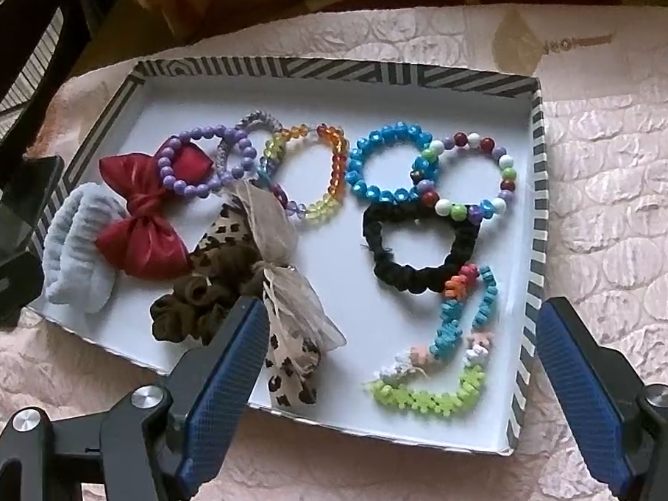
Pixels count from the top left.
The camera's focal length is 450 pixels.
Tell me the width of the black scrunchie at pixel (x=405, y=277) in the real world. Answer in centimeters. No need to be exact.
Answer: About 6 cm.
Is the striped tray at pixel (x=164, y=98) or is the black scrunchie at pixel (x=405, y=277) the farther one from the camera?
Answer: The striped tray.
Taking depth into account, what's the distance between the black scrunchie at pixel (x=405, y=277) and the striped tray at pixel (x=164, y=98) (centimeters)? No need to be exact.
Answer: About 26 cm.
